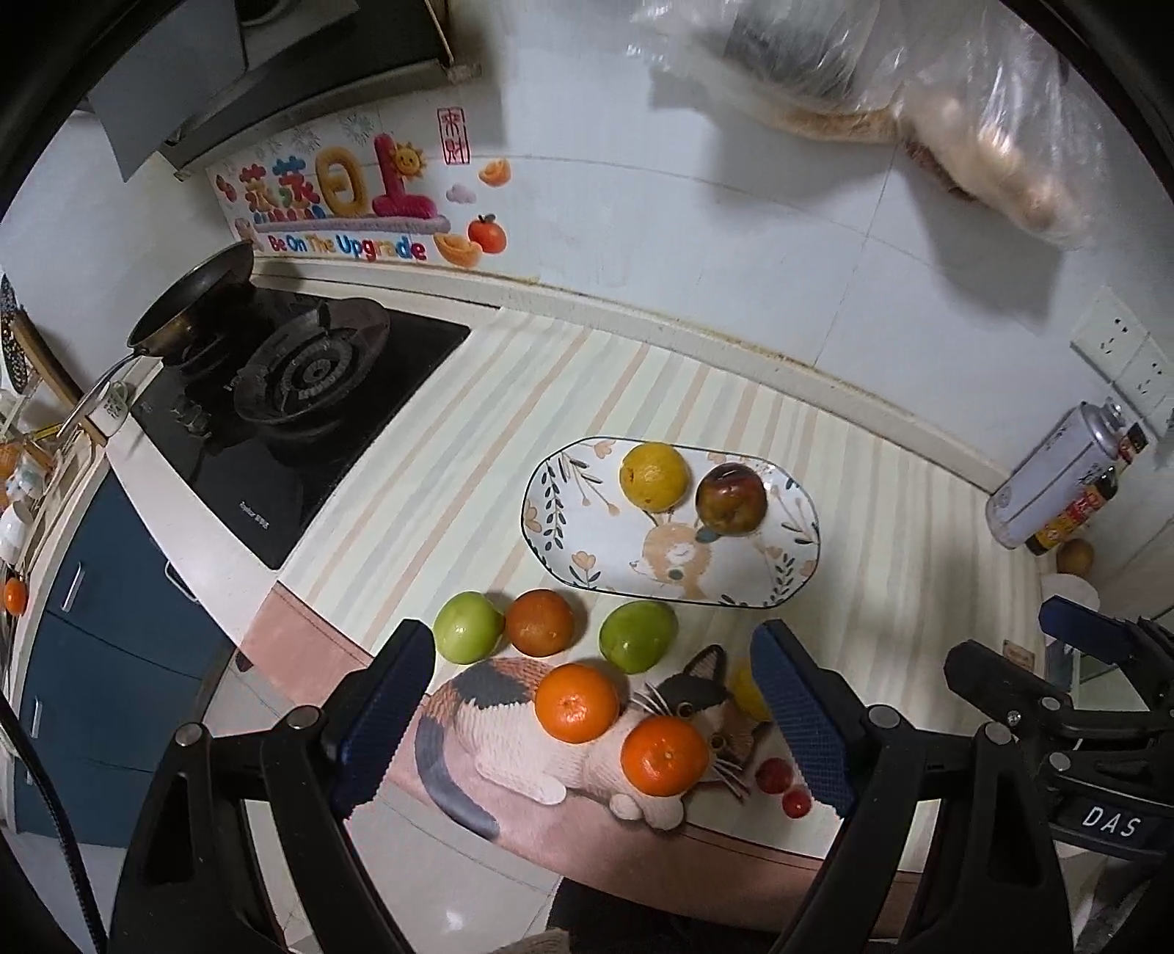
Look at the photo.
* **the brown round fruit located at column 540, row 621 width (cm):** 5
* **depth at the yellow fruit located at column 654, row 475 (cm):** 38
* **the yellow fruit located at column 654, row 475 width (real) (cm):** 6
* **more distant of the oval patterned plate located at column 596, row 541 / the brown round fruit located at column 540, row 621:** oval patterned plate
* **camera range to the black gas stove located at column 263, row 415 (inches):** 19
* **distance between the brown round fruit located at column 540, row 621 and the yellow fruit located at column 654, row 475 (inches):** 6
